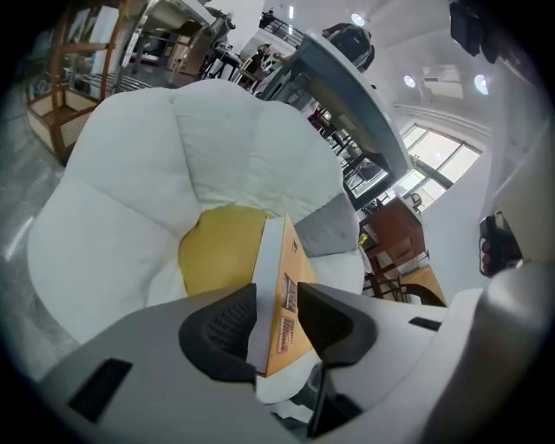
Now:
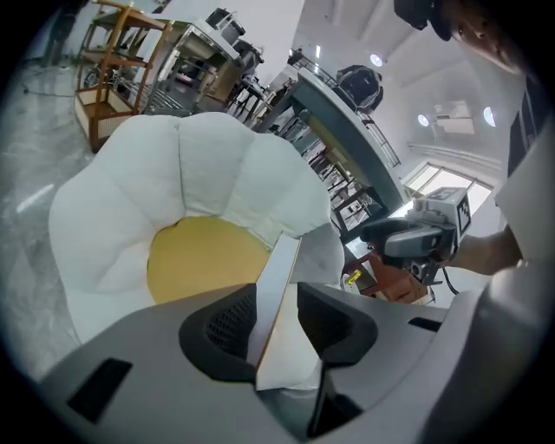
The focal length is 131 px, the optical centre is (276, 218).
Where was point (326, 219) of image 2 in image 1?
[340, 189]
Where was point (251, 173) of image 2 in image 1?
[264, 148]
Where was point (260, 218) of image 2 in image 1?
[278, 197]
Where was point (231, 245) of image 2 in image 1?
[259, 232]
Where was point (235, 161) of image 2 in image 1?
[246, 136]
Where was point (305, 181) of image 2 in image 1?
[318, 151]
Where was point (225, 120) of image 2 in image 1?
[227, 86]
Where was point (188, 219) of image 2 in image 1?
[207, 214]
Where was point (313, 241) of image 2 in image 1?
[331, 213]
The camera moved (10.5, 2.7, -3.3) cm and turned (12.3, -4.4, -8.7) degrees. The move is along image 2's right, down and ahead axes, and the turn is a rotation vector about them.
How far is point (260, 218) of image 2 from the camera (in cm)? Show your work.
Same point in image 1: (278, 197)
Lens distortion: small
Corrected for the turn = (278, 197) rotated by (-12.3, 4.4, 8.7) degrees = (289, 226)
Shift in x = 289 − 260 = 29 px
Pixels from centre = 289 − 276 = 13 px
Depth = (focal length × move right − pixels from centre × move ahead) / shift = (131 × 10.5 − 13 × (-3.3)) / 29 = (1375.5 − (-42.9)) / 29 = 1418.4 / 29 = 48.9 cm
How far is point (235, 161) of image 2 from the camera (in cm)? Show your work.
Same point in image 1: (246, 136)
Lens distortion: too large to triangulate
Depth by eye ≈ 38.6 cm
